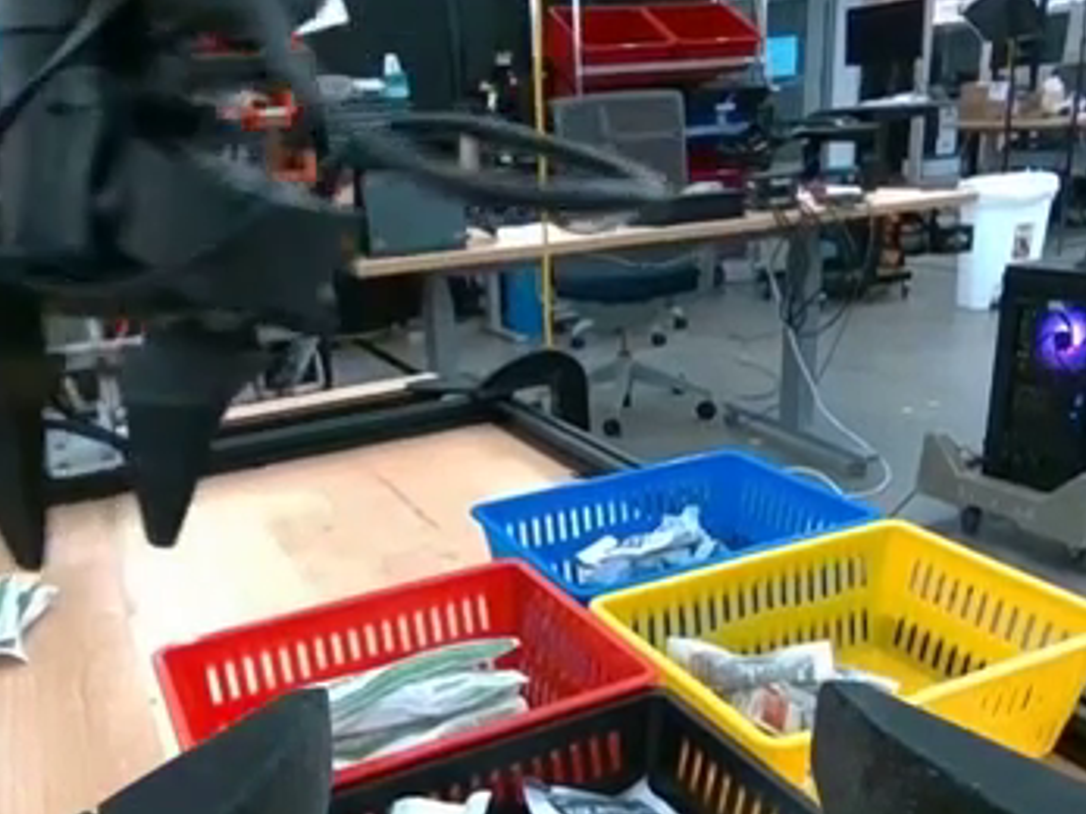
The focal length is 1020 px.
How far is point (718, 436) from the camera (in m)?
3.267
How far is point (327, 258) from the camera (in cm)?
29.1
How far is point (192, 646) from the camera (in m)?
0.375
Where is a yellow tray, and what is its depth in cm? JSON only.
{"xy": [984, 640], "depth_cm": 38.8}
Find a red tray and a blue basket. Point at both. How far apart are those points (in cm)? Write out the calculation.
Red tray: at (226, 671), depth ≈ 38.4 cm
Blue basket: at (762, 508), depth ≈ 50.3 cm
Gap in the image plane ≈ 24.5 cm
Depth gap = 50.3 − 38.4 = 11.9 cm
Distance = √(gap in the image plane² + depth gap²) = √(24.5² + 11.9²) = 27.2 cm
